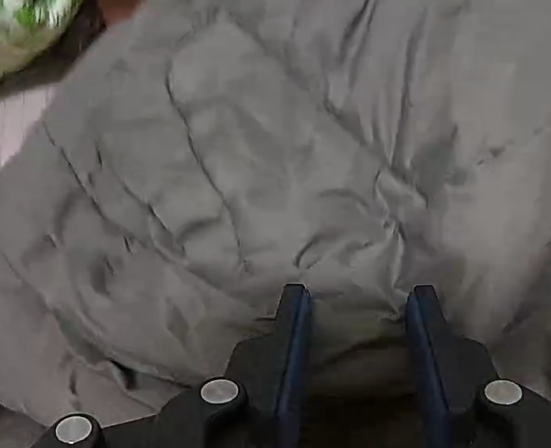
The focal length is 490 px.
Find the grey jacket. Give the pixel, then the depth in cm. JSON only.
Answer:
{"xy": [284, 133], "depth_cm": 14.7}

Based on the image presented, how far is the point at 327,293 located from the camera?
123 mm

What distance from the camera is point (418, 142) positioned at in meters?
0.136

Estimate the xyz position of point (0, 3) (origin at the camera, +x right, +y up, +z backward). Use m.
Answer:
(-0.288, 0.208, -0.398)

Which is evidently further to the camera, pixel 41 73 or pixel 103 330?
pixel 41 73

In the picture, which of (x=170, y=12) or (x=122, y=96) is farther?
(x=170, y=12)

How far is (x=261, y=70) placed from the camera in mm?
163

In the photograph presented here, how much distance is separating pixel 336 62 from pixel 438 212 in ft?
0.221

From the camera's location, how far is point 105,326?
0.140m

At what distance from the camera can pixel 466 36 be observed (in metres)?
0.146

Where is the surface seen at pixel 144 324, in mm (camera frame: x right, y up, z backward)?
(-38, -29, -134)

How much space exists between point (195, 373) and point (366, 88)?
10.1cm

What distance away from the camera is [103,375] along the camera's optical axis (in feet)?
0.505

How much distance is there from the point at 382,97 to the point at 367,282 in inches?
2.41

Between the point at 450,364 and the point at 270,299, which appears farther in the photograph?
the point at 270,299

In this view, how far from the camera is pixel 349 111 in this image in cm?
15.0

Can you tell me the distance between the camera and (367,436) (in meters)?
0.118

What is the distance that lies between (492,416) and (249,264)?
0.250 feet
